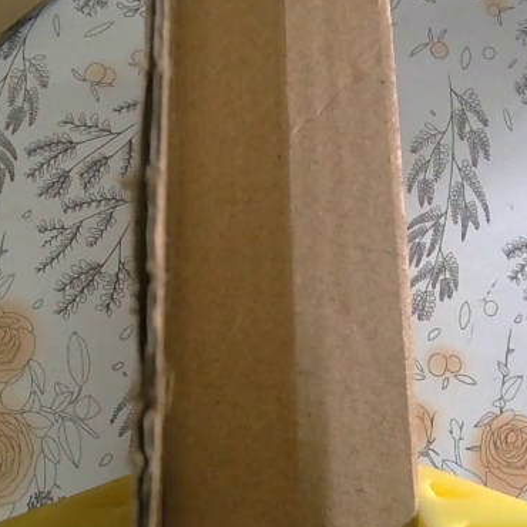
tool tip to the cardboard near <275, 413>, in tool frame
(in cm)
0.1 cm left; 2.8 cm up; 1.4 cm back

